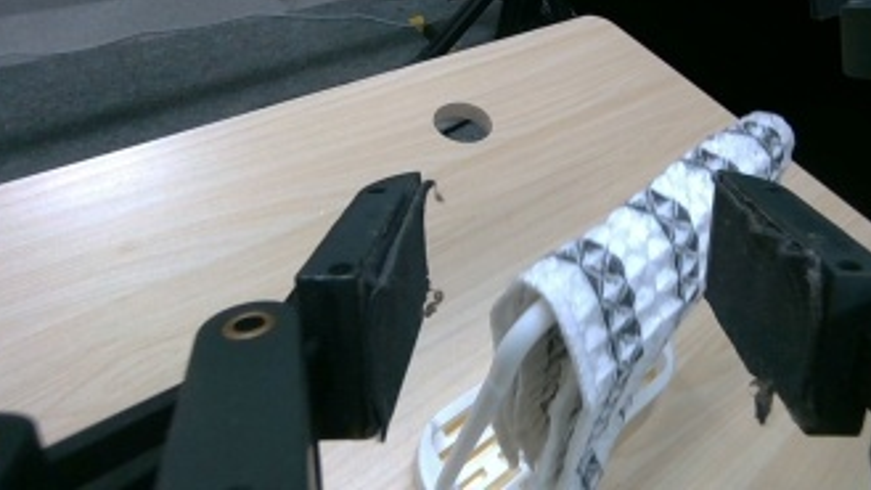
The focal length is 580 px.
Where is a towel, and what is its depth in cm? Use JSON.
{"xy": [620, 282], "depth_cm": 15.9}
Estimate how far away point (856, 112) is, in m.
1.04
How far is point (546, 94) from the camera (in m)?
0.53
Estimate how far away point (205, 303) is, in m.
0.33
